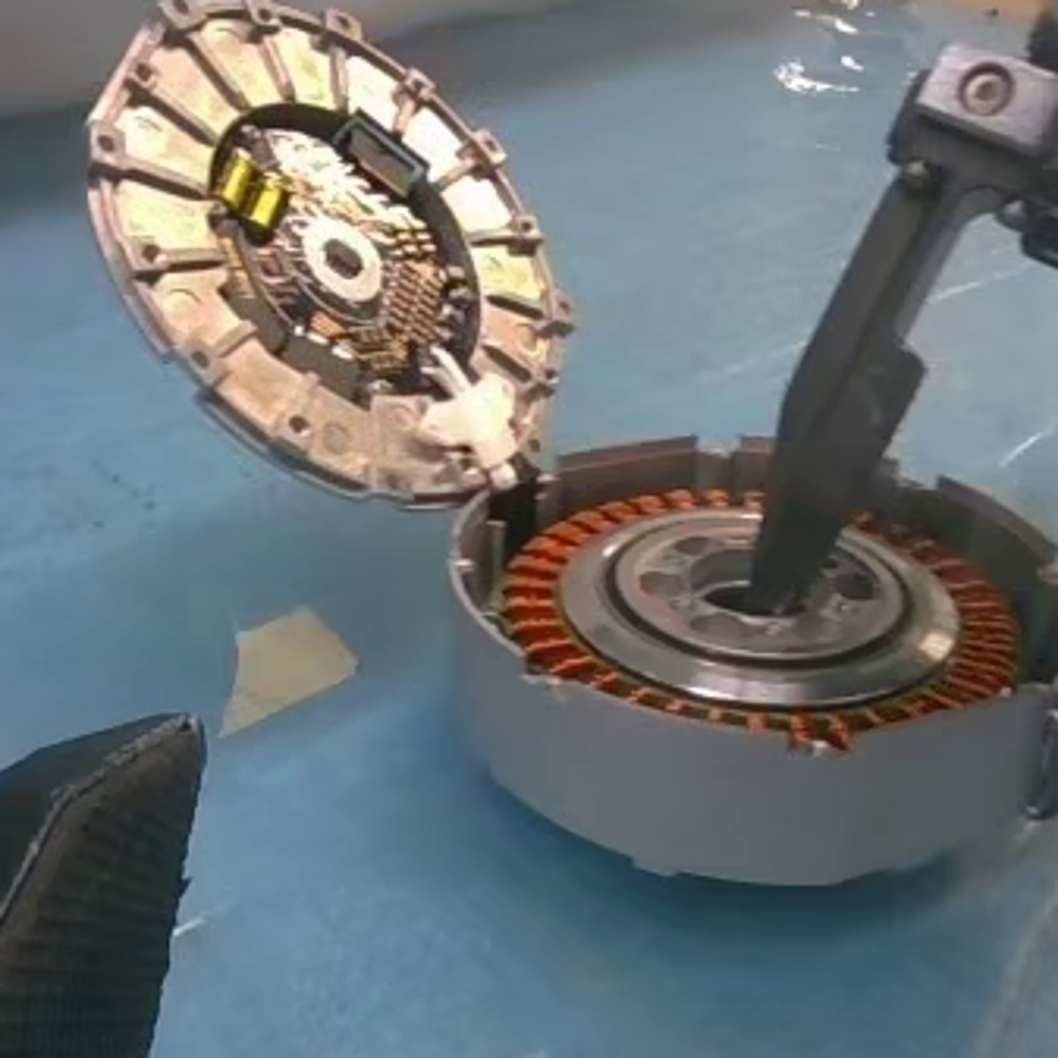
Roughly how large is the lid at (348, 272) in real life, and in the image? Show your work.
Actual span ≈ 9.3 cm
Edges: (124, 60), (536, 451)
Span in the image = √((536 − 124)² + (451 − 60)²) = 568 px
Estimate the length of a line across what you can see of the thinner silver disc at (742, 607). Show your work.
Actual span ≈ 5.9 cm
Edges: (568, 572), (952, 651)
Span in the image = √((952 − 568)² + (651 − 572)²) = 392 px
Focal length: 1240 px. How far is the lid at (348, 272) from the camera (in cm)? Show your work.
Depth = focal length × actual span ÷ span in the image = 1240 × 9.3 ÷ 568 = 20.3 cm
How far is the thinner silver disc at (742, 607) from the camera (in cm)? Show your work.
Depth = focal length × actual span ÷ span in the image = 1240 × 5.9 ÷ 392 = 18.7 cm
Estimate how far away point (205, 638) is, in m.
0.239
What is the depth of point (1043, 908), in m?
0.176
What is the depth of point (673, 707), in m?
0.168
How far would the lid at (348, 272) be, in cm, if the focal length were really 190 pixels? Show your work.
Depth = focal length × actual span ÷ span in the image = 190 × 9.3 ÷ 568 = 3.1 cm
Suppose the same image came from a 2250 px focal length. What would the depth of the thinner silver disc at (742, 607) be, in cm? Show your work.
Depth = focal length × actual span ÷ span in the image = 2250 × 5.9 ÷ 392 = 33.9 cm
